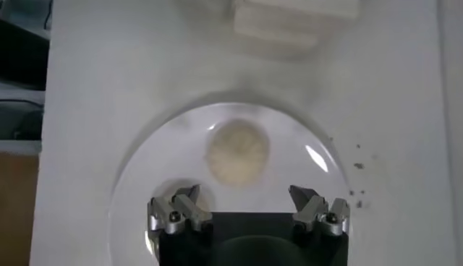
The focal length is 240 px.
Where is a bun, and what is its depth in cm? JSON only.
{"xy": [237, 153], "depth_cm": 31.3}
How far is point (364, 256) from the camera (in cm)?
31.9
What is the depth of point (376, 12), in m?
0.35
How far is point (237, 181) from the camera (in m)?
0.31
